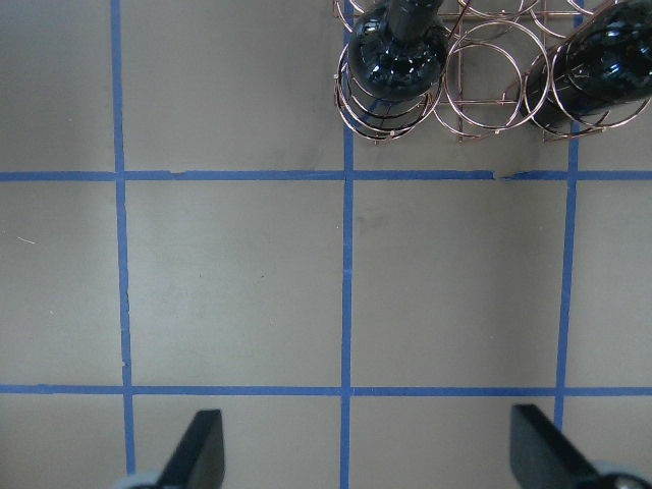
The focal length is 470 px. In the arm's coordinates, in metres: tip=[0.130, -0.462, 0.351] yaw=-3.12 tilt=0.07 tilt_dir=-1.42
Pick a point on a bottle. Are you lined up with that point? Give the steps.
Bottle: at (603, 65)
Where the gripper would land: (343, 283)
Gap right in the picture ≈ 0.185 m
Gap up in the picture ≈ 0.174 m
Picture right, in the arm's axes = (cos(yaw), sin(yaw)) = (cos(-3.12), sin(-3.12)) = (-1.000, -0.022)
Picture up, in the arm's axes = (-sin(yaw), cos(yaw)) = (0.022, -1.000)
Move = gap right × picture right + gap up × picture up = 0.185 × (-1.000, -0.022) + 0.174 × (0.022, -1.000) = (-0.181, -0.178) m
Target = tip + move = (0.130, -0.462) + (-0.181, -0.178) = (-0.051, -0.640) m
Length of the move = √((-0.181)² + (-0.178)²) = 0.254 m
Lined up (within 0.02 m)? 0.254 ≥ 0.02, so no
